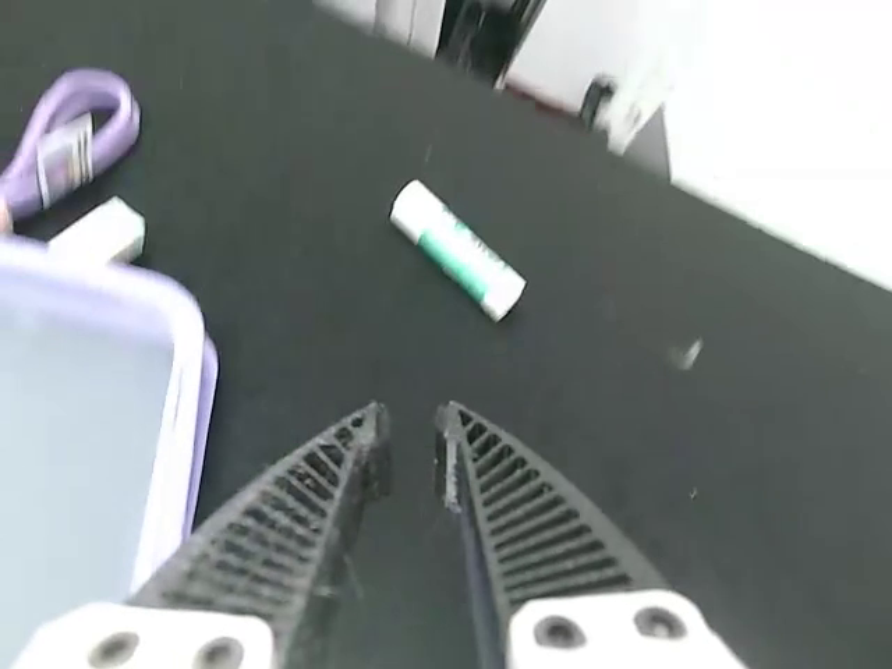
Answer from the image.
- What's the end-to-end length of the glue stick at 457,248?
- Approx. 84 millimeters.
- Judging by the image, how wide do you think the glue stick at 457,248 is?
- Approx. 24 millimeters.
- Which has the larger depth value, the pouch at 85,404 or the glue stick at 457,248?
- The glue stick.
